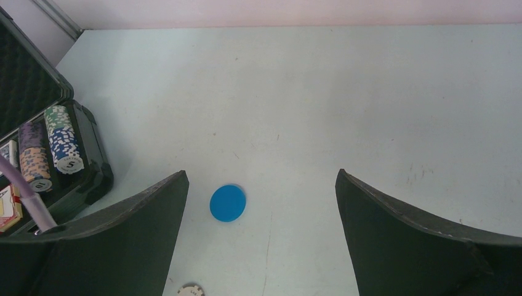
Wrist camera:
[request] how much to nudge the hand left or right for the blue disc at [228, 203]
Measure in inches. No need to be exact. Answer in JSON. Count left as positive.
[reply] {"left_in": 2}
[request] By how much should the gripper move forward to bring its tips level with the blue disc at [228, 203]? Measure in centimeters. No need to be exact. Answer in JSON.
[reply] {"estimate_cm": 9}
